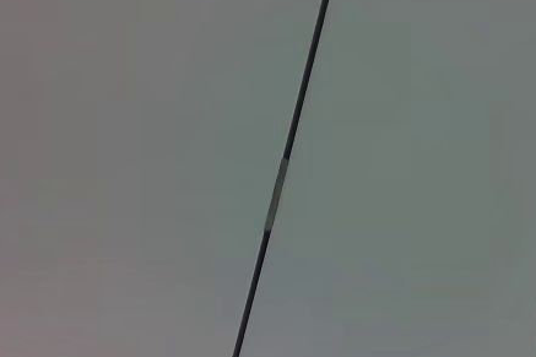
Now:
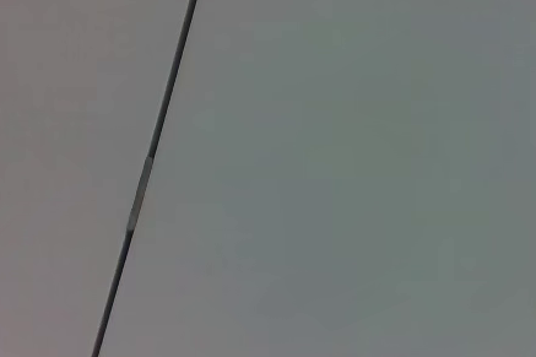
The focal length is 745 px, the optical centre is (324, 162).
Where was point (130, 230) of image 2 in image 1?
[267, 230]
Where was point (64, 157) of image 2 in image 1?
[203, 159]
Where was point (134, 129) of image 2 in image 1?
[269, 130]
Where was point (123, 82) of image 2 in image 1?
[258, 84]
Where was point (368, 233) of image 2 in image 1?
[509, 232]
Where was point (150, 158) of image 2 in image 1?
[285, 158]
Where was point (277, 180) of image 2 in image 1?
[413, 179]
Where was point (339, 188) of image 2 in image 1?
[477, 186]
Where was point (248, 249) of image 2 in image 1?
[384, 249]
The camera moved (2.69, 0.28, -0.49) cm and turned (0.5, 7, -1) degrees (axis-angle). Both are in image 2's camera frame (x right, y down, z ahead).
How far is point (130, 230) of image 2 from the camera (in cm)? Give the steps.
Same point in image 1: (267, 230)
Lens distortion: small
With the camera's turn undone = (267, 230) rotated by (-0.5, -7, 1) degrees = (173, 236)
Parallax in x = 173 - 130 = 43 px
Pixels from centre = 173 - 324 = -151 px
Depth = (focal length * move right - pixels from centre * move ahead) / parallax = (745 * 2.69 - (-151) * (-0.49)) / 43 = (2004.05 - 73.99) / 43 = 1930.06 / 43 = 44.9 cm
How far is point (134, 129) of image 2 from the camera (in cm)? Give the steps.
Same point in image 1: (269, 130)
Lens distortion: small
With the camera's turn undone = (269, 130) rotated by (-0.5, -7, 1) degrees = (177, 134)
Parallax in x = 177 - 134 = 43 px
Pixels from centre = 177 - 324 = -147 px
Depth = (focal length * move right - pixels from centre * move ahead) / parallax = (745 * 2.69 - (-147) * (-0.49)) / 43 = (2004.05 - 72.03) / 43 = 1932.02 / 43 = 44.9 cm
